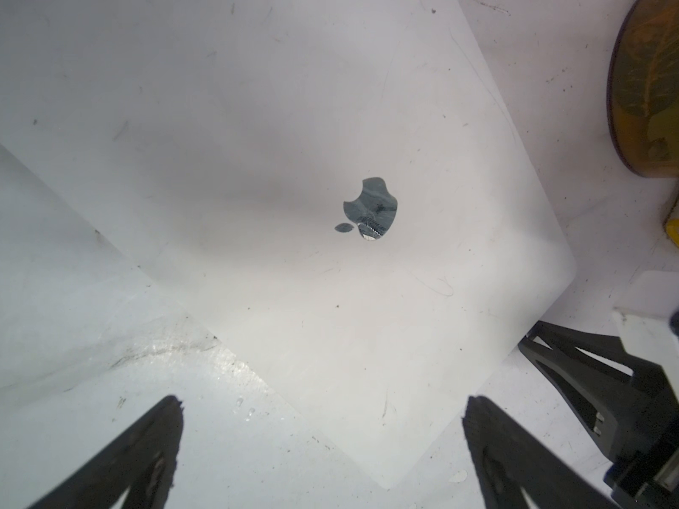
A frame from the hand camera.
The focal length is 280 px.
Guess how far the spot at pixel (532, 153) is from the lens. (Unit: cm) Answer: 20.7 cm
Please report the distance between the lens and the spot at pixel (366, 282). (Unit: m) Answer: 0.172 m
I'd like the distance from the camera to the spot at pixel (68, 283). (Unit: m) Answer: 0.129 m
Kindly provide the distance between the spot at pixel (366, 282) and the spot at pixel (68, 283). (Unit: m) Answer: 0.149 m
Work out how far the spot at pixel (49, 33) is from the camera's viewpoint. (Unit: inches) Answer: 4.4 in
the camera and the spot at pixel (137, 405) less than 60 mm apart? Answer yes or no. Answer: no
